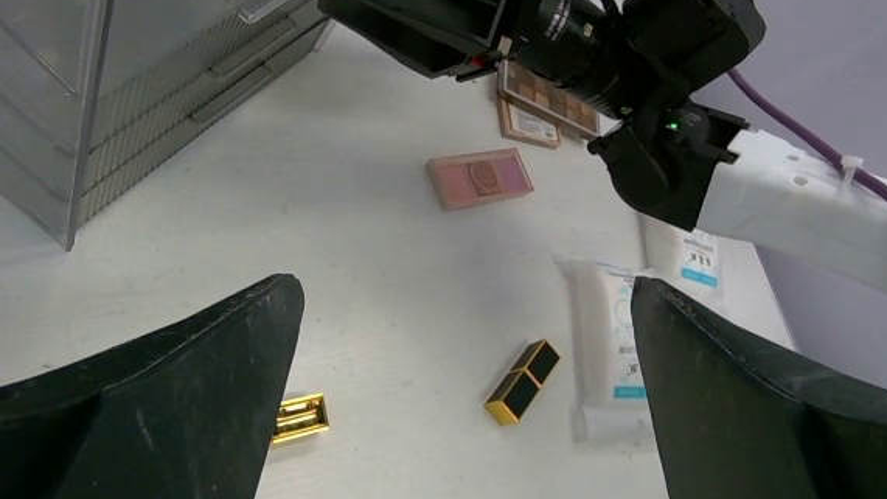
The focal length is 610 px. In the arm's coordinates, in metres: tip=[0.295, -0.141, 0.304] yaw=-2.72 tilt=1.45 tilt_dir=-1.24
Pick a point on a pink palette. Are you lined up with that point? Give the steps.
Pink palette: pixel (485, 176)
Spot straight below the gripper: (193, 456)
Error right in the picture ≈ 0.189 m
Error up in the picture ≈ 0.260 m
Picture right, in the arm's axes = (cos(yaw), sin(yaw)) = (cos(-2.72), sin(-2.72)) = (-0.912, -0.409)
Picture up, in the arm's axes = (-sin(yaw), cos(yaw)) = (0.409, -0.912)
Move = error right * picture right + error up * picture up = 0.189 * (-0.912, -0.409) + 0.260 * (0.409, -0.912) = (-0.066, -0.314) m
Target = tip + move = (0.295, -0.141) + (-0.066, -0.314) = (0.229, -0.455) m
Distance to move = sqrt((-0.066)^2 + (-0.314)^2) = 0.321 m
Lined up (within 0.02 m)? 0.321 >= 0.02, so no
